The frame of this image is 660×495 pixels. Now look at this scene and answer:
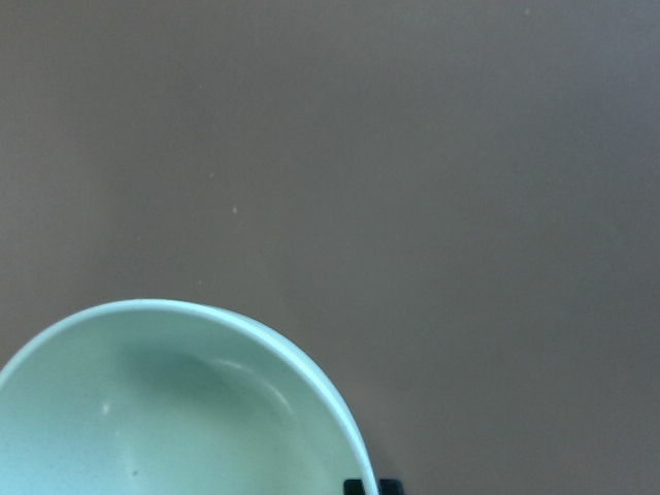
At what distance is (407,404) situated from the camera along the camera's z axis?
0.725 ft

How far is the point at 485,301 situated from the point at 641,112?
0.323 feet

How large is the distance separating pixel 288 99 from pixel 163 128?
0.07m

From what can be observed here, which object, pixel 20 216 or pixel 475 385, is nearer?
pixel 475 385

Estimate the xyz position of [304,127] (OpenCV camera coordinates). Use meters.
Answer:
(-0.013, -0.056, 0.225)

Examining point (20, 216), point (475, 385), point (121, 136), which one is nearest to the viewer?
point (475, 385)

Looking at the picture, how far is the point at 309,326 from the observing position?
0.758ft

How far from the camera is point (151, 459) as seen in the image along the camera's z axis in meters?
0.19

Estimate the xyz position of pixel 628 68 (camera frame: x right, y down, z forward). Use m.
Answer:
(0.120, -0.072, 0.191)

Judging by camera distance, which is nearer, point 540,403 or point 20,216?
point 540,403

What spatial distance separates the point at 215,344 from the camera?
193mm

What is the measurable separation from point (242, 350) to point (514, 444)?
0.13 meters

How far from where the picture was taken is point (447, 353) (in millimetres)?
215

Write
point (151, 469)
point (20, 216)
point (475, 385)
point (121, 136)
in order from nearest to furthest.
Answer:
point (151, 469) → point (475, 385) → point (121, 136) → point (20, 216)

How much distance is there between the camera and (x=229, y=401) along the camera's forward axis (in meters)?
0.19

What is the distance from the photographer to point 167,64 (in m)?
0.24

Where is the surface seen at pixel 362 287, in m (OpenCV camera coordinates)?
(0.015, 0.019, 0.223)

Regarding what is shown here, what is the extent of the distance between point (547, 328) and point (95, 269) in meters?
0.23

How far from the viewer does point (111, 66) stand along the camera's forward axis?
250mm

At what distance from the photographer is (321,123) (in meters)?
0.22

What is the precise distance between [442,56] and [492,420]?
0.16 meters

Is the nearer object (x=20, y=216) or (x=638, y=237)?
(x=638, y=237)

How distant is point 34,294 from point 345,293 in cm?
18.3
